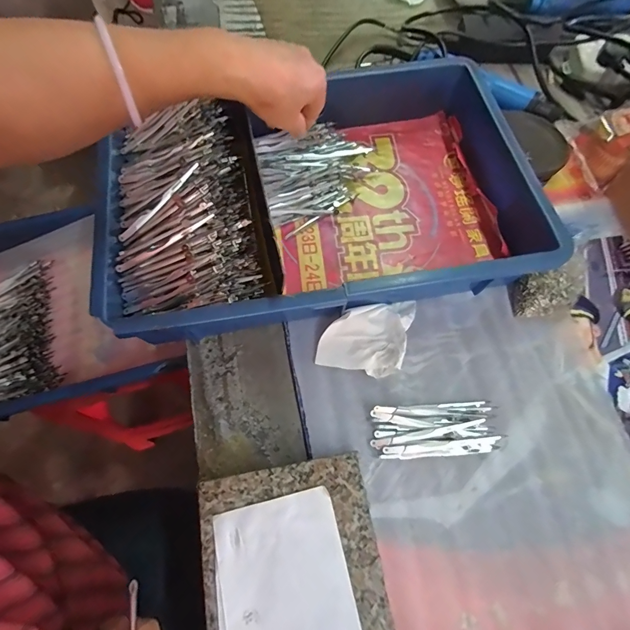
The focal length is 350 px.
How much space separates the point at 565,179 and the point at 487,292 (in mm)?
204

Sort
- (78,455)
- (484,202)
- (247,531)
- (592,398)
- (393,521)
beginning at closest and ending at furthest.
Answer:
(247,531)
(393,521)
(592,398)
(484,202)
(78,455)

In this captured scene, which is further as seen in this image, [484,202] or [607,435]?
[484,202]

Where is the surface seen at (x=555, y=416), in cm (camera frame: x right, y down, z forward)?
(23.0, 9.7, 33.4)

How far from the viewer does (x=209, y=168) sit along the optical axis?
338mm

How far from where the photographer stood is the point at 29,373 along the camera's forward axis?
1.593 ft

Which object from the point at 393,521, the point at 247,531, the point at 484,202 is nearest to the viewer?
the point at 247,531

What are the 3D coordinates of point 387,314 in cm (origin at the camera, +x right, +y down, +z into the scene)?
(7.5, -0.1, 36.1)

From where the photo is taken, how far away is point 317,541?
269mm

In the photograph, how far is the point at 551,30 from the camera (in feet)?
1.648

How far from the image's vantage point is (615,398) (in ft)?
1.139

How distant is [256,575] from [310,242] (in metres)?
0.314

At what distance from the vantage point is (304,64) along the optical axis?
30.1 cm

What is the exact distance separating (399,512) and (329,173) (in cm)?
35.5

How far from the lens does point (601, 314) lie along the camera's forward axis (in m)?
0.379

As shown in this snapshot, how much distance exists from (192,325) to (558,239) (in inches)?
13.37

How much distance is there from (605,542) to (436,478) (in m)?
0.143

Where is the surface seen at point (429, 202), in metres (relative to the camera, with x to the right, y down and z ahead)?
(0.139, -0.137, 0.427)

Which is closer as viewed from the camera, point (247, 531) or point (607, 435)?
point (247, 531)

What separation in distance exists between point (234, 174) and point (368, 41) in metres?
0.357

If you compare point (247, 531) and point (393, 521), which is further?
point (393, 521)

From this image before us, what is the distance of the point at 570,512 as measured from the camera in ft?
0.993

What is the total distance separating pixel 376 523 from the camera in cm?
30.1
